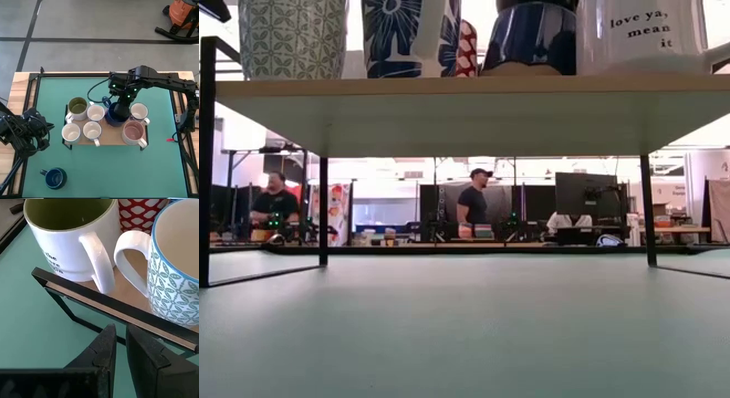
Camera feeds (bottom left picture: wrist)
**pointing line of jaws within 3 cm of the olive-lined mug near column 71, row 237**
No.

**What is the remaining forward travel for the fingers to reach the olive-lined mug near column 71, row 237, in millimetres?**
76

